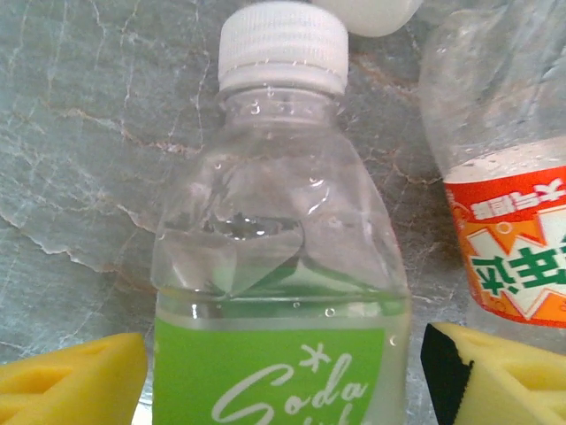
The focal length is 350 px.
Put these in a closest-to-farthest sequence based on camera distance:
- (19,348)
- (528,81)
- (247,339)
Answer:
(247,339)
(528,81)
(19,348)

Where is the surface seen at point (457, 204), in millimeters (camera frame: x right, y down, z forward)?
(52, -3, 101)

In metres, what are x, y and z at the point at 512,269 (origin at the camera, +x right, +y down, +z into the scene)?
(0.062, 0.015, 0.091)

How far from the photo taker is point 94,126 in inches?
4.27

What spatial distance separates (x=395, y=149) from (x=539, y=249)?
5.6 cm

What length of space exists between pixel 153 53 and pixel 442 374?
12.2 cm

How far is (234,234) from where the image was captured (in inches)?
2.55

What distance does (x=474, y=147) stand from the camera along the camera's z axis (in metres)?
0.09

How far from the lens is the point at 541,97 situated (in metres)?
0.08

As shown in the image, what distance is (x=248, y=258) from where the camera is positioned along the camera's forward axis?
0.204 ft

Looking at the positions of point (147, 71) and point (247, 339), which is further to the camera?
point (147, 71)

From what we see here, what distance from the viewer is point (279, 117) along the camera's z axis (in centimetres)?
7.7

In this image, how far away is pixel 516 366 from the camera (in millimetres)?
67

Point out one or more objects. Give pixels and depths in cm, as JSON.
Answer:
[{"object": "orange-and-white label bottle", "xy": [508, 257], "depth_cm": 9.1}]

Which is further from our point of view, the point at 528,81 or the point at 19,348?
the point at 19,348

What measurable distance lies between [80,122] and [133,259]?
46 millimetres

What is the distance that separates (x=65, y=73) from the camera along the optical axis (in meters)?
0.11

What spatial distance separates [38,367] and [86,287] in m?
0.04
